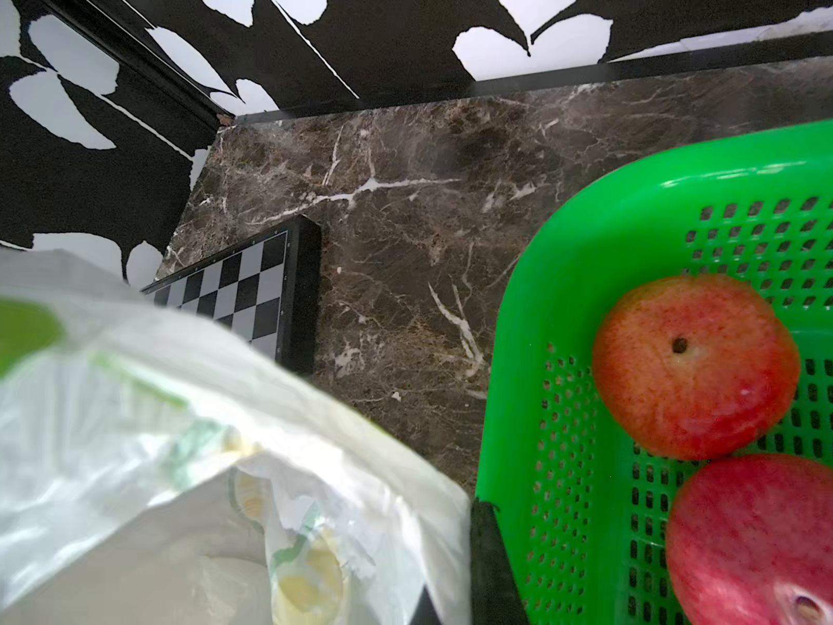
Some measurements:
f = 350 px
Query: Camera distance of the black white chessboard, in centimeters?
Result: 33 cm.
